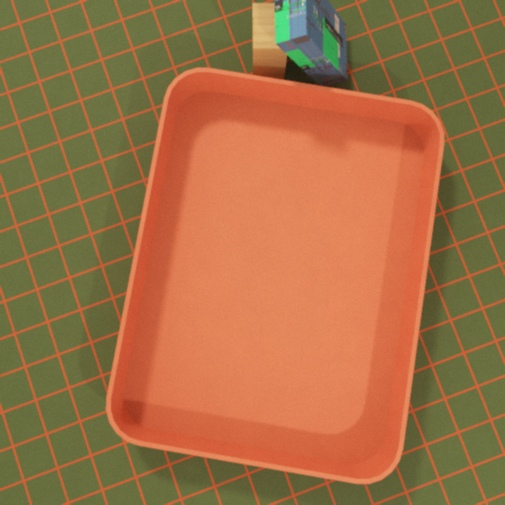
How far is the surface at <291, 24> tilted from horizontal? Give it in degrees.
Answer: 29
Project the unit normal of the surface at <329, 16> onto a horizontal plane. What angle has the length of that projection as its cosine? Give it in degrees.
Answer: 29
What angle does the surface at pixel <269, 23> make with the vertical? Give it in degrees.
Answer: 90
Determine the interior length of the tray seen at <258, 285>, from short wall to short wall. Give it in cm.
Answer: 36.5
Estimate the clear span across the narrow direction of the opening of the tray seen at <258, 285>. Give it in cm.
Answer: 27.4
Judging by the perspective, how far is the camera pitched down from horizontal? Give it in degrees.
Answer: 84
